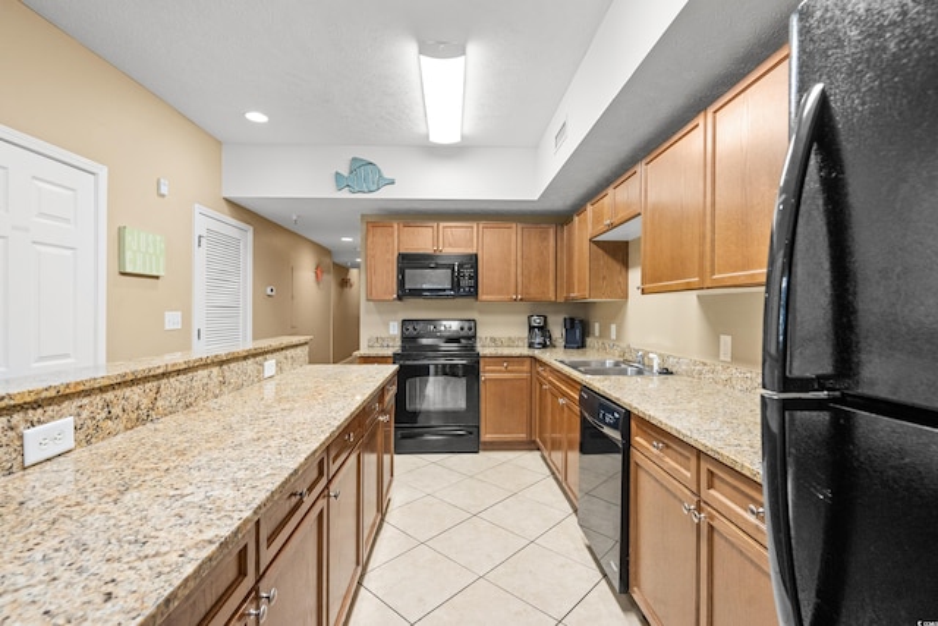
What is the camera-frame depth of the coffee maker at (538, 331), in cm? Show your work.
Opposite edges: (539, 314), (539, 349)
Actual size across the view ≈ 35.5 cm
Apparent size = 349 - 314 = 35 px
Focal length ≈ 400 px
Distance = focal length × actual size / apparent size = 400 × 35.5 / 35 = 405.7 cm
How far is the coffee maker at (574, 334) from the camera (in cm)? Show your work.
Opposite edges: (574, 316), (574, 349)
Actual size across the view ≈ 32.1 cm
Apparent size = 349 - 316 = 33 px
Distance = focal length × actual size / apparent size = 400 × 32.1 / 33 = 389.1 cm
